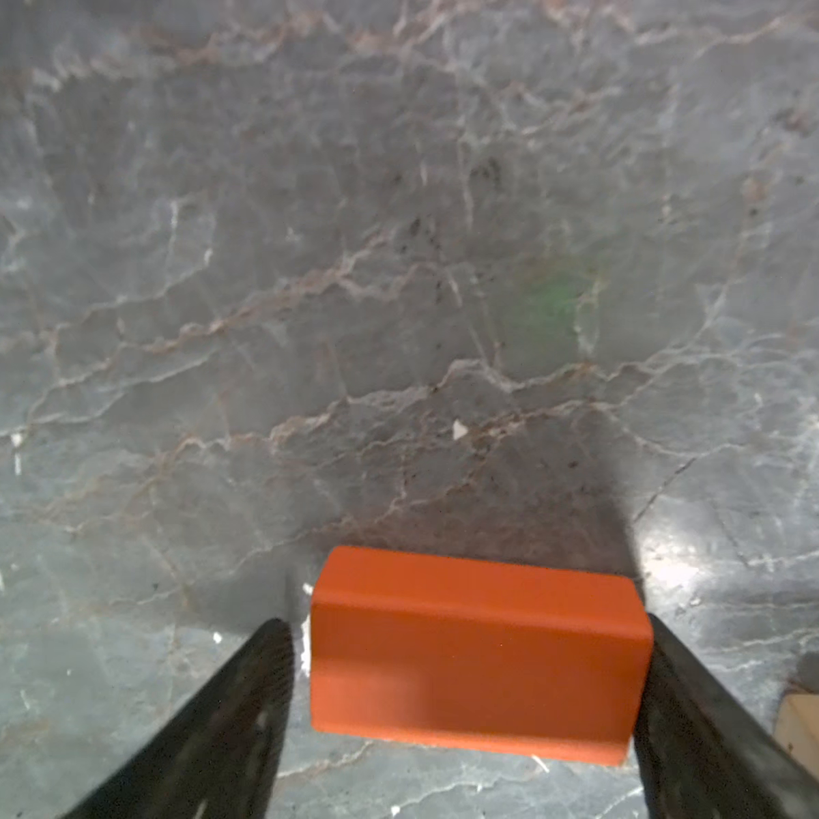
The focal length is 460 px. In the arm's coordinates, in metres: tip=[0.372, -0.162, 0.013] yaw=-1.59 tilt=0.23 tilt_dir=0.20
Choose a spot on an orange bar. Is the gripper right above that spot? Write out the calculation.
Orange bar: pixel (478, 674)
Spot straight below the gripper: (454, 652)
Error right in the image ≈ 0.005 m
Error up in the image ≈ 0.006 m (measured in the arm's xy plane; from this camera angle, the point appears below the landing spot)
Image right, in the arm's axes = (cos(yaw), sin(yaw)) = (cos(-1.59), sin(-1.59)) = (-0.019, -1.000)
Image up, in the arm's axes = (-sin(yaw), cos(yaw)) = (1.000, -0.019)
Move = error right · image right + error up · image up = 0.005 · (-0.019, -1.000) + 0.006 · (1.000, -0.019) = (0.006, -0.005) m
New position = tip + move = (0.372, -0.162) + (0.006, -0.005) = (0.378, -0.167) m
Distance to move = √(0.006² + (-0.005)²) = 0.008 m
Lined up (within 0.02 m)? 0.008 < 0.02, so yes
